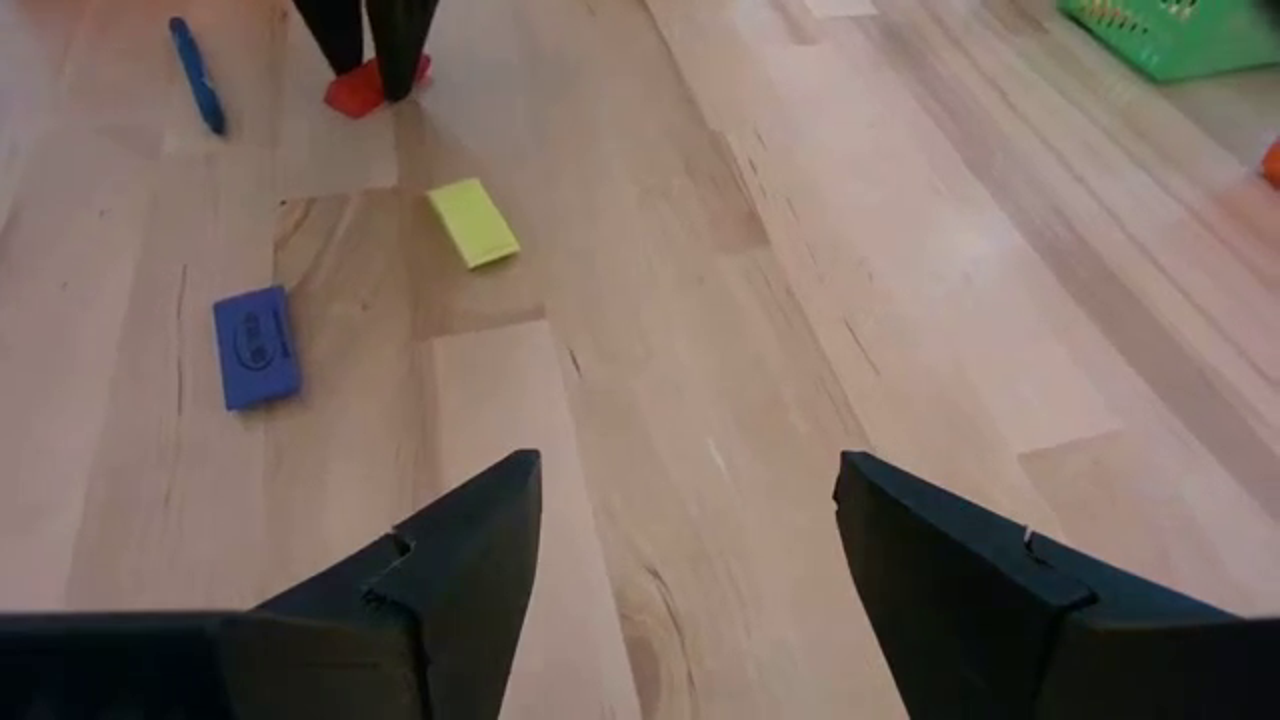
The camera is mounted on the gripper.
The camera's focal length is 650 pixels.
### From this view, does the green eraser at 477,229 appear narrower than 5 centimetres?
yep

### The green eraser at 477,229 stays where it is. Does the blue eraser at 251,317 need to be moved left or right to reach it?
right

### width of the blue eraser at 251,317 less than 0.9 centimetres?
nope

